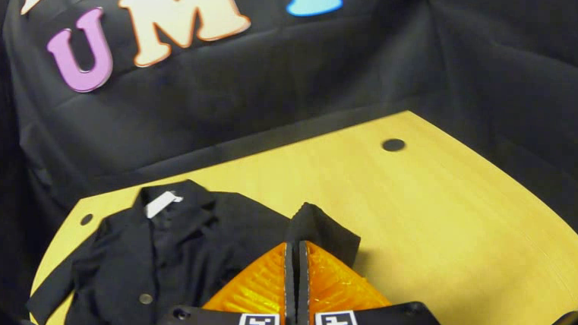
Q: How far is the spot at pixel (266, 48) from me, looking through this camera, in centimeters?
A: 67.9 cm
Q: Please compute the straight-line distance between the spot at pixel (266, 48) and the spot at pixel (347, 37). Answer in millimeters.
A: 261 mm
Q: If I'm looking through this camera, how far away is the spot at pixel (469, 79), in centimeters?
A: 70.9 cm
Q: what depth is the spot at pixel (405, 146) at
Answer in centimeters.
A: 50.2 cm
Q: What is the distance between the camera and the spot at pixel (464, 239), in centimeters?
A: 26.1 cm
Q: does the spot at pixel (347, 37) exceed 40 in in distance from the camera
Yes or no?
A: No
